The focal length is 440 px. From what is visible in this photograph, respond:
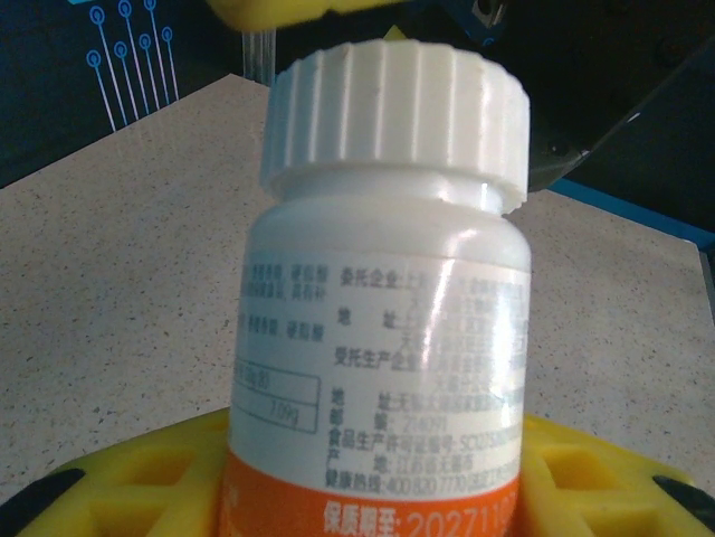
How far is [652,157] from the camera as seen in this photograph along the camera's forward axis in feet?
1.832

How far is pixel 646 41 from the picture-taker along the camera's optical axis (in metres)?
0.092

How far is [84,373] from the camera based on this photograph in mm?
312

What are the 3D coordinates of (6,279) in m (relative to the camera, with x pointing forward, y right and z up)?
(0.358, -0.292, -0.009)

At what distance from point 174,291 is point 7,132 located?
24.0 centimetres

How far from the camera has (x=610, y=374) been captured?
381mm

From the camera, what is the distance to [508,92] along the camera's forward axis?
0.061 metres

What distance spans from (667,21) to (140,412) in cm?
33.6

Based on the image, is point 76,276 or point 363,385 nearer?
point 363,385

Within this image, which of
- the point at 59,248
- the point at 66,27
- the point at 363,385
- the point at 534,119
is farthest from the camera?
the point at 66,27

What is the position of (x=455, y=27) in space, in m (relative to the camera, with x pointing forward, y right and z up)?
(0.132, 0.030, 0.073)

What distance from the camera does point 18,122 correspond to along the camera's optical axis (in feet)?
1.387

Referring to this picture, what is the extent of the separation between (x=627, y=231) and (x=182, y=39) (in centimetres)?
62.5

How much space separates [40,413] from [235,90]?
512 millimetres

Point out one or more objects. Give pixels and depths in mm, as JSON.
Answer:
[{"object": "bottle", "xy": [380, 336], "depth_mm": 52}, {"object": "ribbed cap", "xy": [397, 112], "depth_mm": 55}]

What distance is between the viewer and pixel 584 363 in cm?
38.6

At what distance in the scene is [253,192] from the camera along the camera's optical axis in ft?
1.587

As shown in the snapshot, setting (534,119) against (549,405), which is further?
(549,405)
